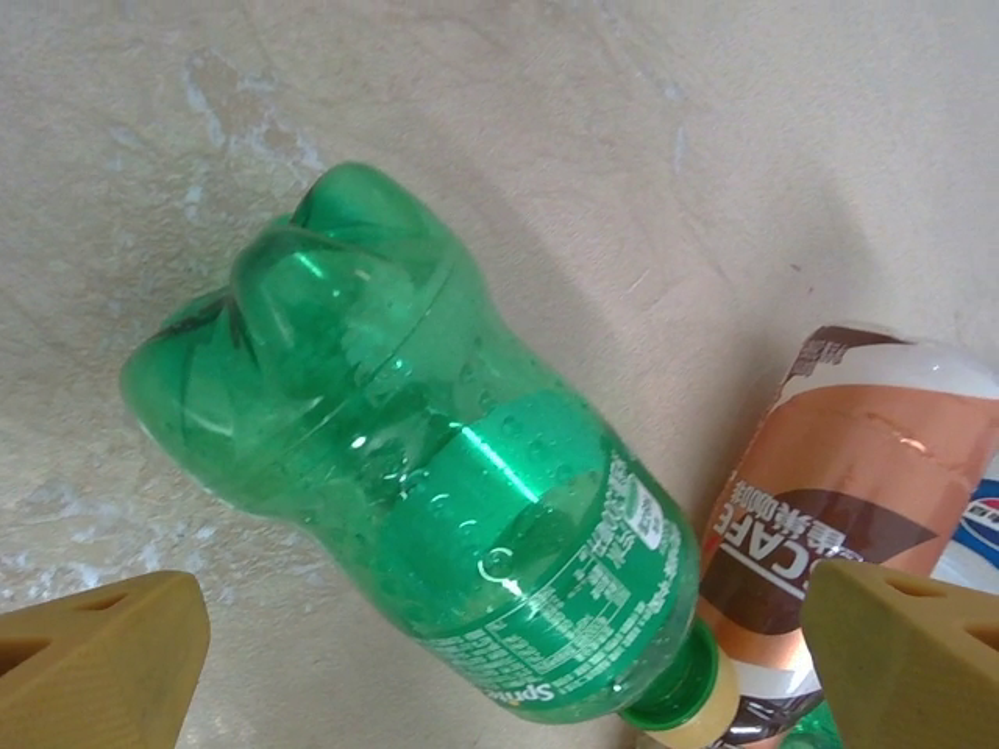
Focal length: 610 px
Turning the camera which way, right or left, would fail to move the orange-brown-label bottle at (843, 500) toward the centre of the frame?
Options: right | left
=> left
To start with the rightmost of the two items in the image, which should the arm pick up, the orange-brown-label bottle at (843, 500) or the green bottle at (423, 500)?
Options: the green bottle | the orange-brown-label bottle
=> the orange-brown-label bottle
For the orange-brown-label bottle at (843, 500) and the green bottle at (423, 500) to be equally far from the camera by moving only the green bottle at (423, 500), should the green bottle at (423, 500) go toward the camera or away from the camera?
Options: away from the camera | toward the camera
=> away from the camera
